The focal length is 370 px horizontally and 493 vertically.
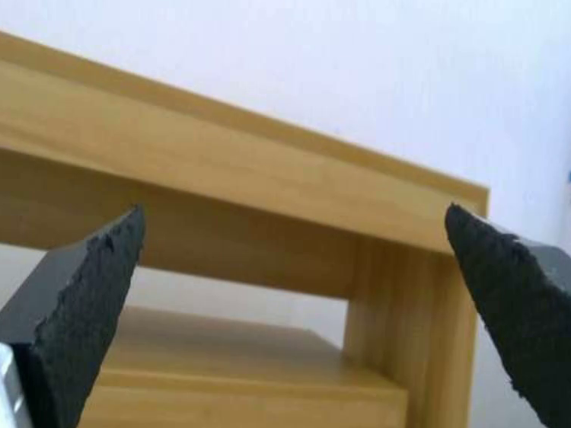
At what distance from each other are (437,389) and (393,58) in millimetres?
939

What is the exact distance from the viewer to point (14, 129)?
1.247 feet

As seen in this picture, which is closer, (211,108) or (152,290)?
(211,108)

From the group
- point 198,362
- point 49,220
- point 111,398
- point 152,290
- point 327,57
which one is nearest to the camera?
point 111,398

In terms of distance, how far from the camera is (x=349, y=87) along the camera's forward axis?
4.132 ft

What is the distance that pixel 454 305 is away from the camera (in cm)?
62.5

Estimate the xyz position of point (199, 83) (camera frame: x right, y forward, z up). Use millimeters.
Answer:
(-248, 1058, 282)

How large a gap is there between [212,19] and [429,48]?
796mm

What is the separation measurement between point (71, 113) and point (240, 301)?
30.29 inches

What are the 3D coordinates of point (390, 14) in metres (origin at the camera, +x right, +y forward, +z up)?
(0.362, 1.306, 0.519)

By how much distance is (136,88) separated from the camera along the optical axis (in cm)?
42.0

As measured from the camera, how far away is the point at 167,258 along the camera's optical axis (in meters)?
0.78

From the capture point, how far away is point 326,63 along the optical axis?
1.22m

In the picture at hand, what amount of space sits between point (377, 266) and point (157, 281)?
58.8 centimetres

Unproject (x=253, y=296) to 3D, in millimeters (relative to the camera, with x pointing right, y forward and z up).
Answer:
(-96, 1105, -186)

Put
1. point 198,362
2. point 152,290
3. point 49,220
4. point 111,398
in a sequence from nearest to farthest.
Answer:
point 111,398 < point 198,362 < point 49,220 < point 152,290

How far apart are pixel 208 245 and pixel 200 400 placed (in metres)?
0.36

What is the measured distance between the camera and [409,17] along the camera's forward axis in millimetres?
1335

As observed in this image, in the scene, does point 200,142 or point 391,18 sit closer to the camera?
point 200,142

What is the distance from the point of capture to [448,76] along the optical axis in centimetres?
140.2

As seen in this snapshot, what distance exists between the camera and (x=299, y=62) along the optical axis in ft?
3.91

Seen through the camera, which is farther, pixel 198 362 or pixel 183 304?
pixel 183 304

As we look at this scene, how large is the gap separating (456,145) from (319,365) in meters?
1.04
